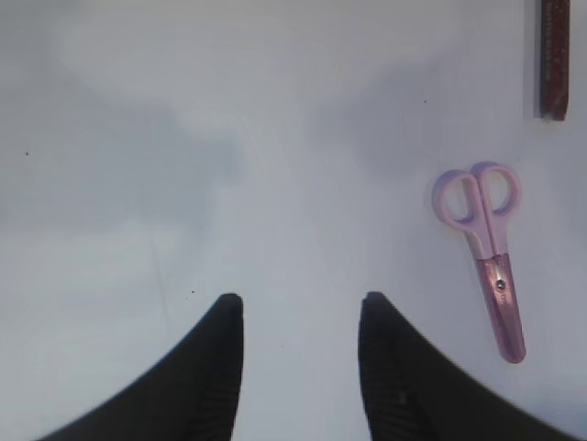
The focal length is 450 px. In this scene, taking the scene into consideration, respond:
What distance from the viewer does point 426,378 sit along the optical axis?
0.079 meters

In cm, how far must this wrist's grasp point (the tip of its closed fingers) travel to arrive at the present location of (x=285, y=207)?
14.3

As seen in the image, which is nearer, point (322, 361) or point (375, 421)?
point (375, 421)

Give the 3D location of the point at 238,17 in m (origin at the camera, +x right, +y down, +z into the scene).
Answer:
(-0.030, -0.104, 0.253)

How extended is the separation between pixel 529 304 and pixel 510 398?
0.060m

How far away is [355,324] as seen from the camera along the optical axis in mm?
269

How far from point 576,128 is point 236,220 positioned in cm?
21.8

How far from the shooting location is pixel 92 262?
0.246 metres

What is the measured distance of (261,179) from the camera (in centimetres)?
25.7

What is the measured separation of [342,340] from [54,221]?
0.174 metres

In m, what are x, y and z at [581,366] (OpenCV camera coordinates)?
(0.184, 0.103, 0.291)

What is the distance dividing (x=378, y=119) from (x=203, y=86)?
0.102m

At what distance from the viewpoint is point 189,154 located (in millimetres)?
251

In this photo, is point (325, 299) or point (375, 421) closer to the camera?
point (375, 421)

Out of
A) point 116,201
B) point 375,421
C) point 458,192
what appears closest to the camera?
point 375,421

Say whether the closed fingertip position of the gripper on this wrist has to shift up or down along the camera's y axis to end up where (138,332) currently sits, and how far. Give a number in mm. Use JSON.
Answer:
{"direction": "down", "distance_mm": 38}

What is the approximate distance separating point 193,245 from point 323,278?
7.7 centimetres

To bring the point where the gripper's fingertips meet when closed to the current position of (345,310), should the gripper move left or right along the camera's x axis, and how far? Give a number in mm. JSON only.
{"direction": "right", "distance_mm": 28}

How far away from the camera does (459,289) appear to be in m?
0.277

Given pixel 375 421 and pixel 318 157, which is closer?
pixel 375 421

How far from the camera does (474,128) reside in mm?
275

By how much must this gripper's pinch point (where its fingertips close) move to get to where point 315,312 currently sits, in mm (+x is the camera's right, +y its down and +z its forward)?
(10, 31, 144)

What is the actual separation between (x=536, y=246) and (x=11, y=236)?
303 millimetres

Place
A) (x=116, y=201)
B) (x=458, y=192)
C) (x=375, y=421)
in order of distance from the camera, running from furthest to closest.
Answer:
1. (x=458, y=192)
2. (x=116, y=201)
3. (x=375, y=421)

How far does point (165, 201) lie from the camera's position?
250 millimetres

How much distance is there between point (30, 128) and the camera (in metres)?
0.240

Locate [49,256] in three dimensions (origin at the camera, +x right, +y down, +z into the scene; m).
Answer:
(-0.130, 0.027, 0.243)
